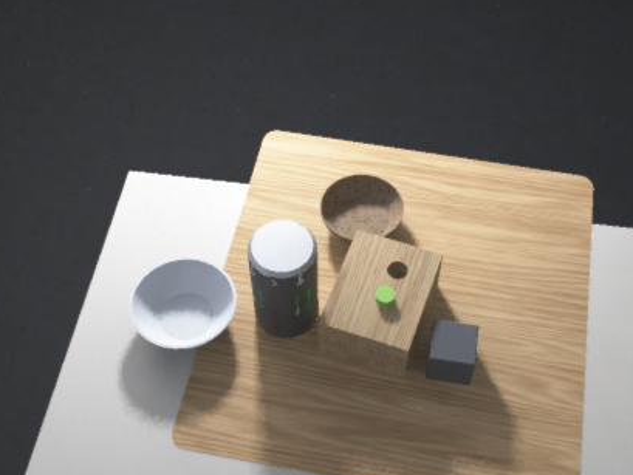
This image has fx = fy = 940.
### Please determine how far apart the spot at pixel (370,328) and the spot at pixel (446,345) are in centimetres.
7.5 cm

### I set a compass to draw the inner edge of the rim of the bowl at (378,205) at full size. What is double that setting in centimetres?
8.9 cm

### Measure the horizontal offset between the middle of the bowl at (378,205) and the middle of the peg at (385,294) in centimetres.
13.7 cm

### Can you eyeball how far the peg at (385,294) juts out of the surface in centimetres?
0.9 cm

